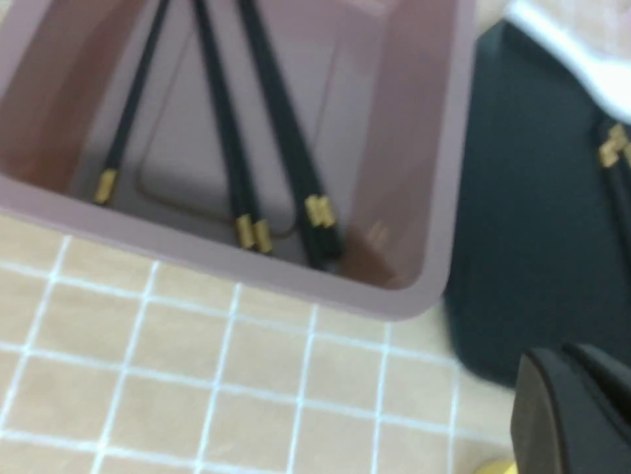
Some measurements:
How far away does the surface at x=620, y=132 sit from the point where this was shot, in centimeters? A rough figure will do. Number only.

50

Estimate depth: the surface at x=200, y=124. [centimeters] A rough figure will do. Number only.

38

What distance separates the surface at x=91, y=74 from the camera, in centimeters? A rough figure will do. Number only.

35

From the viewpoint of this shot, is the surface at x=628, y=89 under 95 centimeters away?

Yes

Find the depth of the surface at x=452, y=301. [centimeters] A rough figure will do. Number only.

38

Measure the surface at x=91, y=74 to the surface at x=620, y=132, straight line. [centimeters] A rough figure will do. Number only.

41

